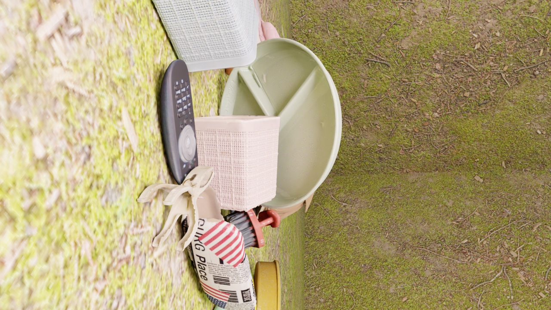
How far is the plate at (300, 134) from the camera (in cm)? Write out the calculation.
Opposite edges: (257, 45), (324, 179)
True span across the line of sight: about 20.6 cm
Apparent span = sqrt((324 - 257)^2 + (179 - 45)^2) = 150 px
Focal length: about 390 px
Depth = focal length * true span / apparent span = 390 * 20.6 / 150 = 53.6 cm
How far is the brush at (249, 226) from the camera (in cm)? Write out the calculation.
Opposite edges: (225, 219), (280, 219)
True span across the line of sight: about 7.7 cm
Apparent span = 280 - 225 = 55 px
Depth = focal length * true span / apparent span = 390 * 7.7 / 55 = 54.6 cm
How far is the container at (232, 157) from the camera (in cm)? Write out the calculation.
Opposite edges: (239, 115), (239, 211)
True span across the line of sight: about 12.2 cm
Apparent span = 211 - 115 = 96 px
Depth = focal length * true span / apparent span = 390 * 12.2 / 96 = 49.6 cm
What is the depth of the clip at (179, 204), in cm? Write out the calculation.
Opposite edges: (211, 167), (153, 246)
True span across the line of sight: about 9.4 cm
Apparent span = sqrt((211 - 153)^2 + (246 - 167)^2) = 98 px
Depth = focal length * true span / apparent span = 390 * 9.4 / 98 = 37.4 cm
